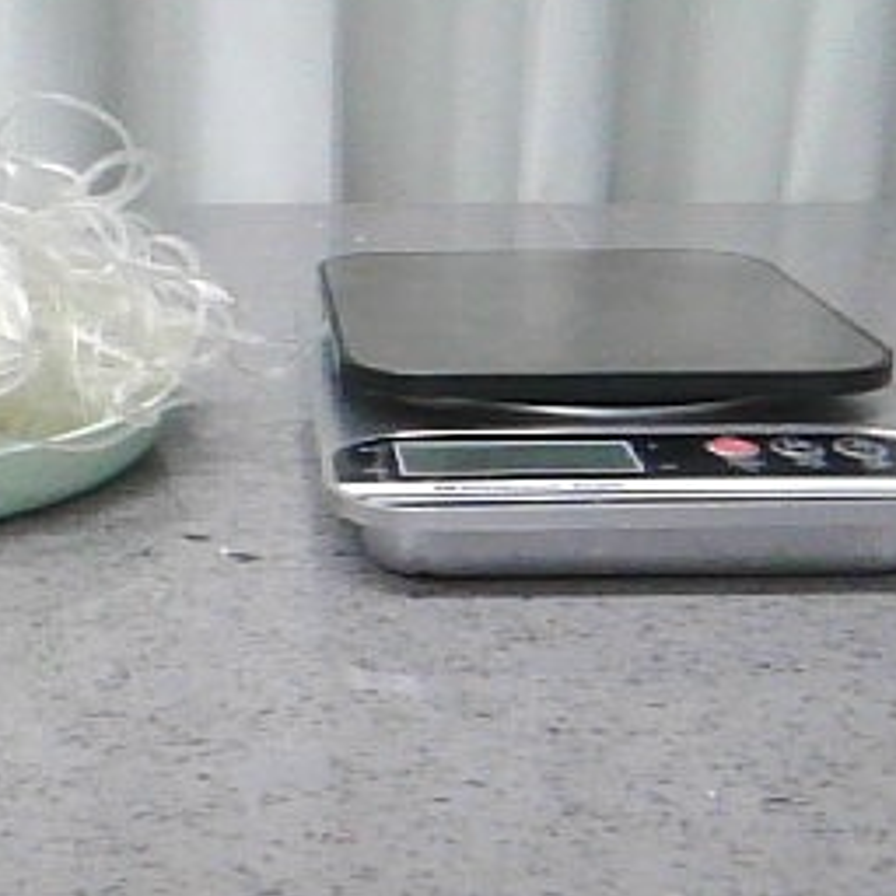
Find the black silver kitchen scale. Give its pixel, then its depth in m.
(491, 414), 0.422 m
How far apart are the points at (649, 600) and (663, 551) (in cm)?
1.2
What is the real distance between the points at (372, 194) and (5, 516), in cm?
56.3
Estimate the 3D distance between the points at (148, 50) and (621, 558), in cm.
62.0
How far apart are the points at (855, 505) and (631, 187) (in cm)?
57.1
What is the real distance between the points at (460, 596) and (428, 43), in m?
0.607
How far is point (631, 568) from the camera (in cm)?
37.2
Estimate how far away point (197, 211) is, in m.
0.872
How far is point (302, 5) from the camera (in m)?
0.809
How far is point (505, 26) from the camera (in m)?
0.857
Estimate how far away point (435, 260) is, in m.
0.924
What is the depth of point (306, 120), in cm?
82.9
